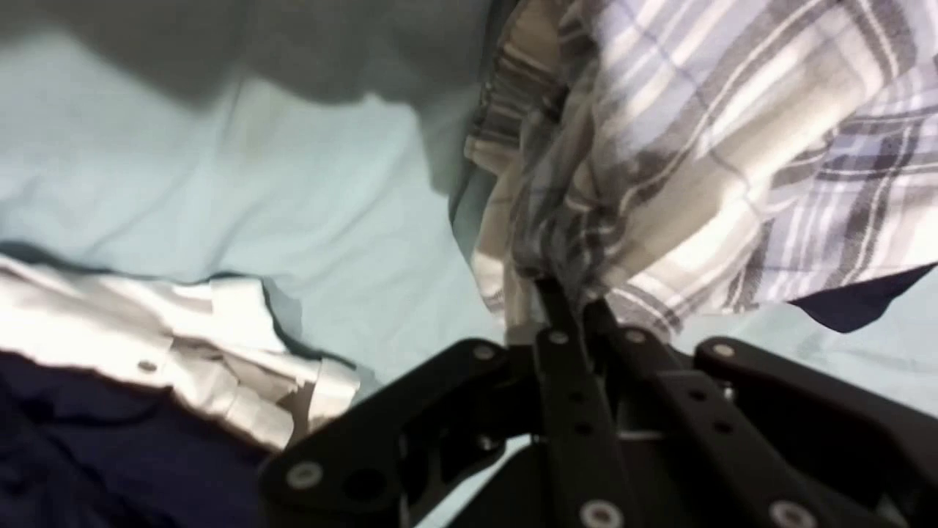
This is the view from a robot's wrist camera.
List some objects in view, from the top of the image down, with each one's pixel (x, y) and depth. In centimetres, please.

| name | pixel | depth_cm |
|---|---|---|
| navy blue garment | [850, 308] | 33.9 |
| white garment | [216, 344] | 31.6 |
| navy blue garment | [78, 449] | 29.3 |

